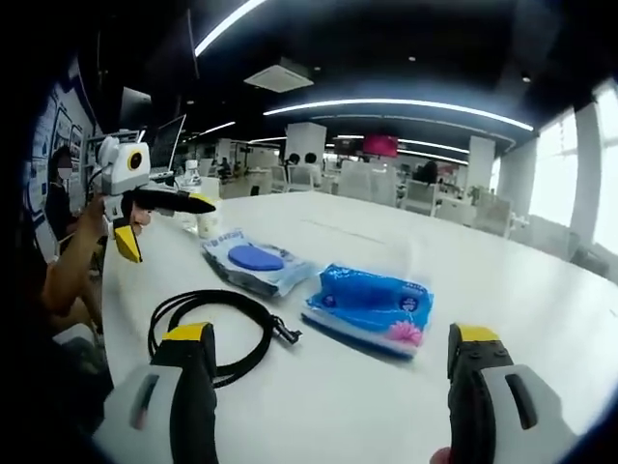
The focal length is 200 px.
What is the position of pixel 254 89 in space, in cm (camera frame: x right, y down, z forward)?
(-163.7, -316.2, 338.7)

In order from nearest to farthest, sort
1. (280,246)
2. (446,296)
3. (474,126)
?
1. (446,296)
2. (280,246)
3. (474,126)

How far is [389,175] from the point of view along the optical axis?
5.196ft

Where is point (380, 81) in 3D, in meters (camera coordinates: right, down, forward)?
(0.910, -2.757, 2.838)

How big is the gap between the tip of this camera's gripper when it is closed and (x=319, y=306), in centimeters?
10.0

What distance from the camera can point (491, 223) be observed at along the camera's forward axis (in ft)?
6.314

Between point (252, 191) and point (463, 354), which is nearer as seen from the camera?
point (463, 354)

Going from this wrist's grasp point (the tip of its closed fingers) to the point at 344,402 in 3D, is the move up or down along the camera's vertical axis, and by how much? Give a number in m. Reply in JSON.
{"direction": "down", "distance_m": 0.083}

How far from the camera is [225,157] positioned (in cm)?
480.7

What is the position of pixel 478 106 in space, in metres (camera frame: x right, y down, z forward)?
(2.859, -2.483, 2.580)

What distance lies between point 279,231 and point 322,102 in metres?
4.436

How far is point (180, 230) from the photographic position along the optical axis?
1.449 ft

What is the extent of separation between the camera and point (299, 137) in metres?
4.957

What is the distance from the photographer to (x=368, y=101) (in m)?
3.561

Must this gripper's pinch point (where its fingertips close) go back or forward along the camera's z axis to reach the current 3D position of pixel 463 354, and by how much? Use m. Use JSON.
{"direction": "back", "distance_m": 0.059}

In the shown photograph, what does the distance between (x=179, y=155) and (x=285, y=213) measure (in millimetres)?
5680

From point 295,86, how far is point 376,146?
1.966m

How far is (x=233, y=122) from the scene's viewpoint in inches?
180.59

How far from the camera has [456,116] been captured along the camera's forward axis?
3.550 meters

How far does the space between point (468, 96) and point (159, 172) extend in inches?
168.10

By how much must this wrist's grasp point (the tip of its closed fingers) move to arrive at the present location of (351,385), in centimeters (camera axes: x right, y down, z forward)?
(0.8, 7.8, 2.0)

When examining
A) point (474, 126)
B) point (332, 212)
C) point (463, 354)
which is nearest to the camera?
point (463, 354)

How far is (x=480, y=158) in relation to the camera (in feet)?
13.747

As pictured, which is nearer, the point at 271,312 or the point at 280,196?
the point at 271,312

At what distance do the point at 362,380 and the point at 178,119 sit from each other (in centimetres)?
102.1

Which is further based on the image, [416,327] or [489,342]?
[416,327]

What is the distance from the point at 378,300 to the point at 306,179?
316.4 cm
